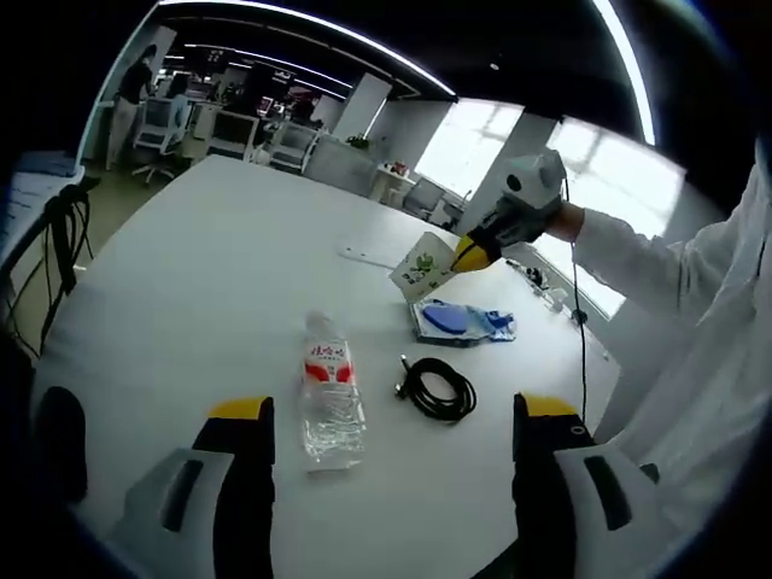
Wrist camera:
In a depth map where nearer surfaces are rendered brighter, which of the thin white strip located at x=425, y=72 or the paper cup would appear darker?
1: the paper cup 2: the thin white strip
2
Taking the top-left corner as the origin, which would have the maximum y pixel coordinate, the paper cup or the thin white strip?
1: the thin white strip 2: the paper cup
2
Is the claim 'the paper cup is nearer the camera than the thin white strip' false?
1: no 2: yes
1
